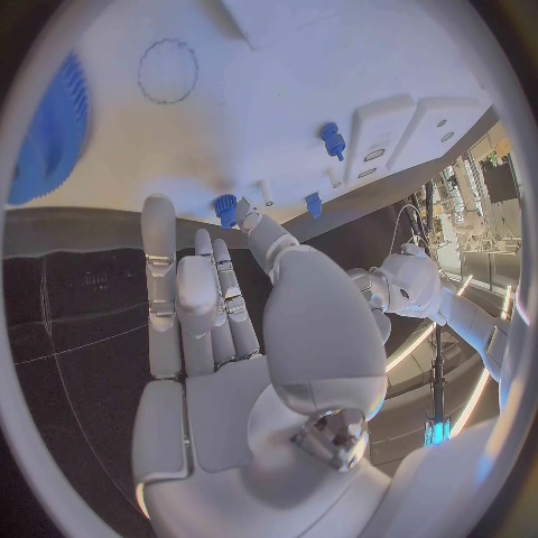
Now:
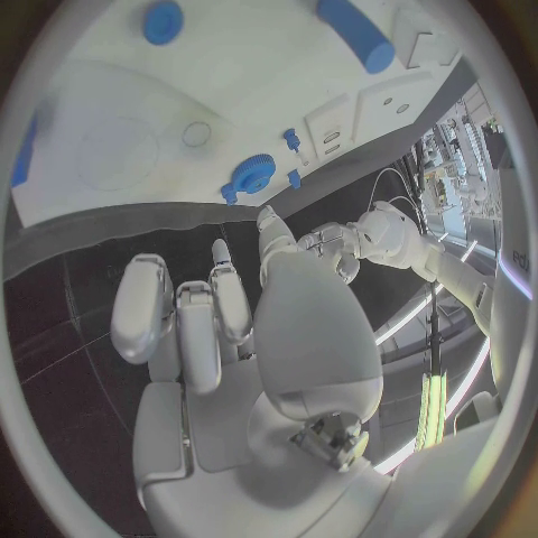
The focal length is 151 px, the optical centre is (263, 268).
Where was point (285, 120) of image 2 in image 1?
[331, 104]
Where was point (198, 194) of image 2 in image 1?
[183, 205]
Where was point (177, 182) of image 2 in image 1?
[145, 178]
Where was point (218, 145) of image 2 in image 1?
[215, 115]
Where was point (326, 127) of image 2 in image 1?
[376, 136]
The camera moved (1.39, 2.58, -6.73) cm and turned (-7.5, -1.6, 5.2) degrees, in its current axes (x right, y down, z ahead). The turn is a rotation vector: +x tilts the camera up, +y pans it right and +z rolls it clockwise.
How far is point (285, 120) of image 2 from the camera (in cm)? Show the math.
In image 1: (331, 104)
Lens distortion: too large to triangulate
Estimated depth: about 12.0 cm
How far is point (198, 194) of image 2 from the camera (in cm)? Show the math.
In image 1: (183, 205)
Lens distortion: too large to triangulate
Estimated depth: about 18.3 cm
